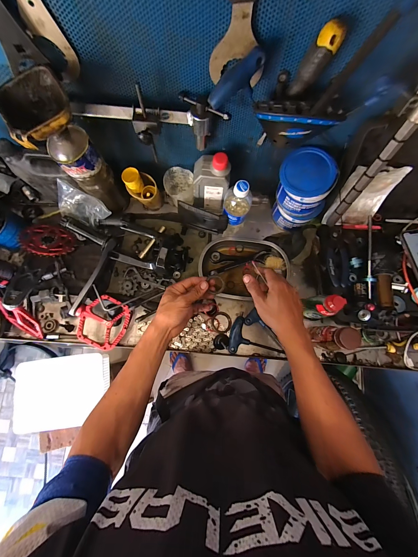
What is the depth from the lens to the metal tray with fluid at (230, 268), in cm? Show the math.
Edge pixels: (197, 269), (290, 269)
Actual size parallel to the image plane ≈ 23.3 cm
Size in the image = 290 − 197 = 93 px
Focal length ≈ 240 px
Distance = focal length × actual size / size in the image = 240 × 23.3 / 93 = 60.1 cm
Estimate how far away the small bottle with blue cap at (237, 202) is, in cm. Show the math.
Edge pixels: (245, 180), (230, 225)
Actual size parallel to the image plane ≈ 11.0 cm
Size in the image = √((245 − 230)² + (225 − 180)²) = 47 px
Distance = focal length × actual size / size in the image = 240 × 11.0 / 47 = 56.2 cm
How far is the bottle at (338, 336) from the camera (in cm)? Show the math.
Edge pixels: (310, 336), (361, 338)
Actual size parallel to the image plane ≈ 10.7 cm
Size in the image = √((361 − 310)² + (338 − 336)²) = 51 px
Distance = focal length × actual size / size in the image = 240 × 10.7 / 51 = 50.4 cm
